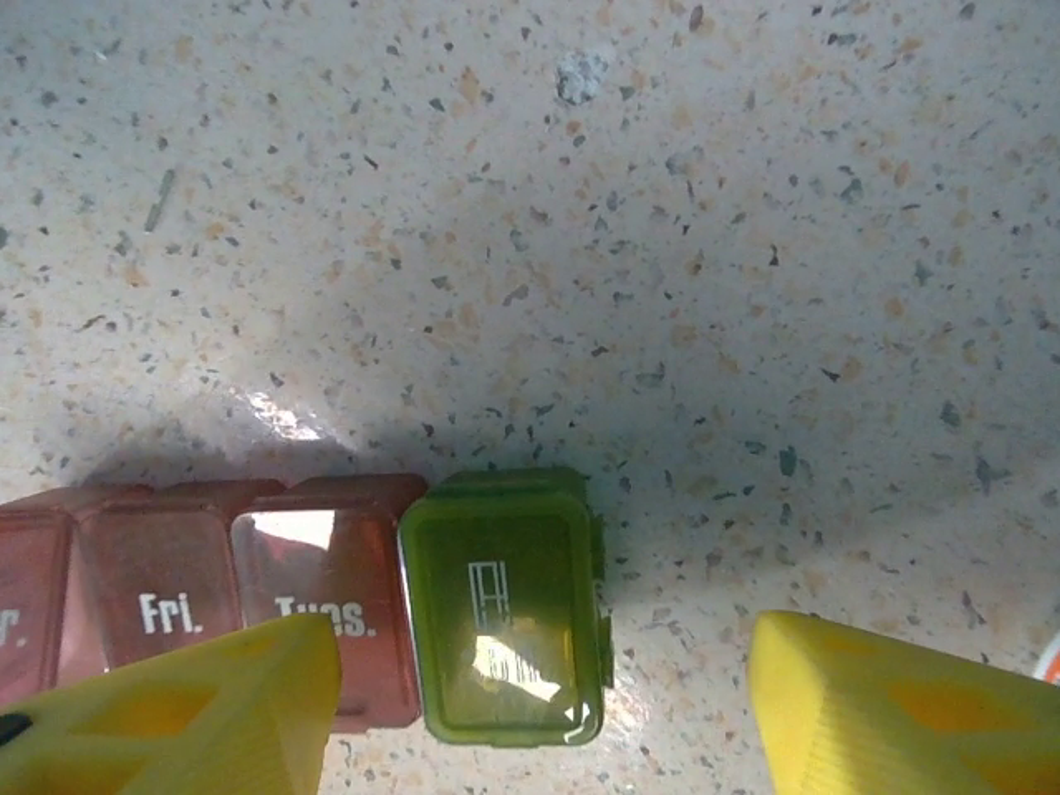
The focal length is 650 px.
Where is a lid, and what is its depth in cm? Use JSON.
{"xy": [499, 545], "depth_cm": 9.5}
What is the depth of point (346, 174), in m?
0.11
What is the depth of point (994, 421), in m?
0.10
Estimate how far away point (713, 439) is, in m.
0.11
